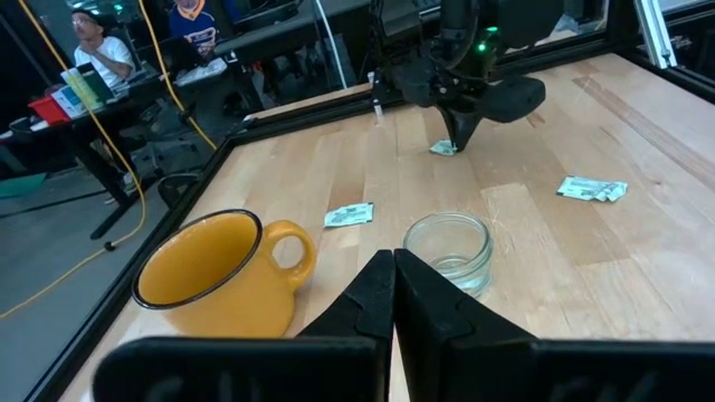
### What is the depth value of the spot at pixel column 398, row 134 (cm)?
60.1

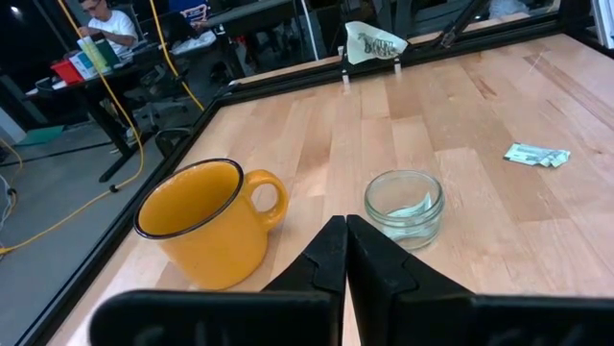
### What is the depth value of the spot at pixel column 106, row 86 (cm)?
213.8

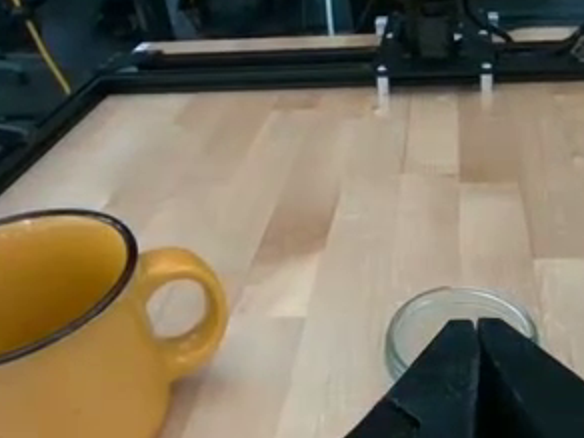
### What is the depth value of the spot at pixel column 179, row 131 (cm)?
67.4

